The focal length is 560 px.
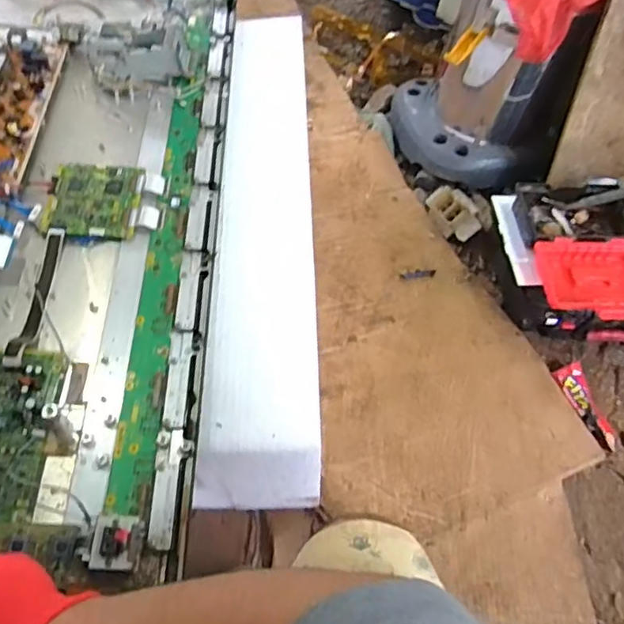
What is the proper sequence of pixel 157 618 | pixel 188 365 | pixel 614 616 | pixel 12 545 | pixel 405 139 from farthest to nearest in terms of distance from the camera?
1. pixel 405 139
2. pixel 614 616
3. pixel 188 365
4. pixel 12 545
5. pixel 157 618

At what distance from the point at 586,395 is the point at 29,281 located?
0.95 m

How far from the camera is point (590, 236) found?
1.07 metres

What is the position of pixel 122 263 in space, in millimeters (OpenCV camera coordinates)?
(-236, -60, 683)

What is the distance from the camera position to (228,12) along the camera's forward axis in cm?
95.8

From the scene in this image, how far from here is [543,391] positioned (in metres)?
1.04

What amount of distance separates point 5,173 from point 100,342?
0.916 feet

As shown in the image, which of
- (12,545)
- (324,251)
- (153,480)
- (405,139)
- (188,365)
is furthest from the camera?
(405,139)

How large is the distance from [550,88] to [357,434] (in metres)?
0.83

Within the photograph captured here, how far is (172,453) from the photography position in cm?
57.8

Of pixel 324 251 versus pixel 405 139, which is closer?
pixel 324 251

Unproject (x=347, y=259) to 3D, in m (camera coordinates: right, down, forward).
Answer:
(0.070, -0.108, 1.153)

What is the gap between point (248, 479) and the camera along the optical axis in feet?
2.49

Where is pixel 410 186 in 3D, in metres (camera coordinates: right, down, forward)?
(0.225, -0.291, 1.302)

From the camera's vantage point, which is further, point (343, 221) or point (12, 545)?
point (343, 221)

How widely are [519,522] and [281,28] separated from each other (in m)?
0.93

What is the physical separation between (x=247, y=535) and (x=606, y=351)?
2.491 ft

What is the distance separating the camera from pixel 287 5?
4.989 ft

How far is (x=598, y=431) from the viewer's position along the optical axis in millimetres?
1039

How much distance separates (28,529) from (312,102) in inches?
45.94

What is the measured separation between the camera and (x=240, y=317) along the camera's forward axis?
0.70 m

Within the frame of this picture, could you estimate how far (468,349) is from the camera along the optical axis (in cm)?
104.8
